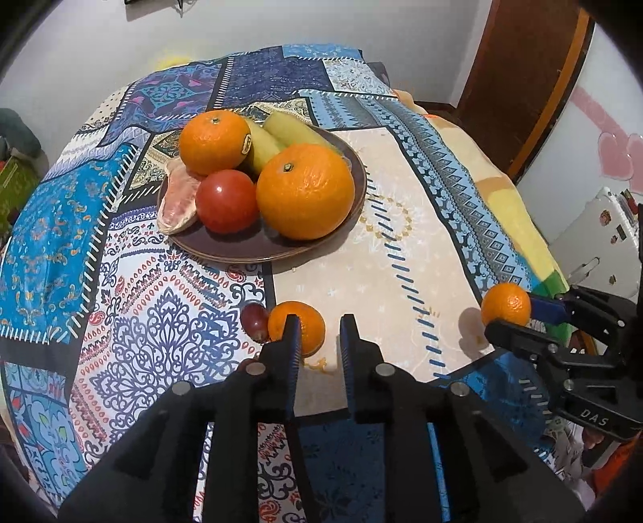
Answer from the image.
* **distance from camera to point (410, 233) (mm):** 207
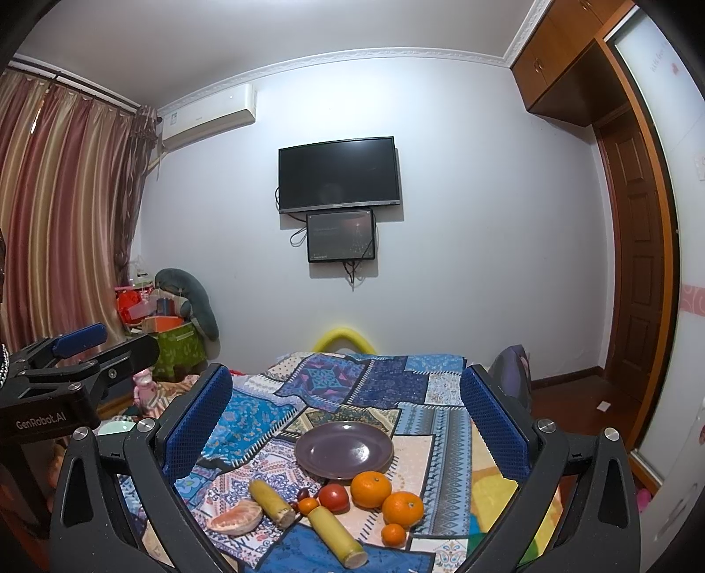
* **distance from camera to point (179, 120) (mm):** 1517
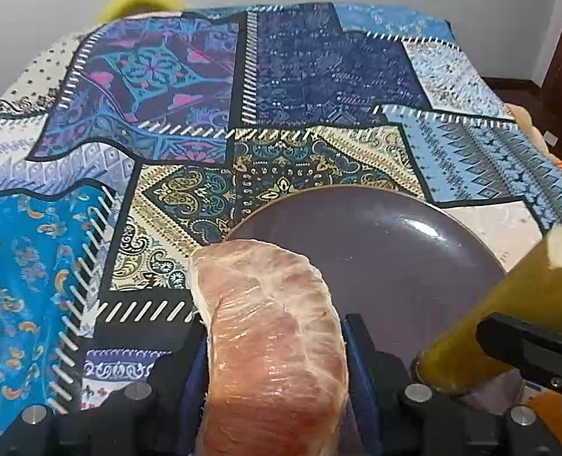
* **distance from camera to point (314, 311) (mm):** 103
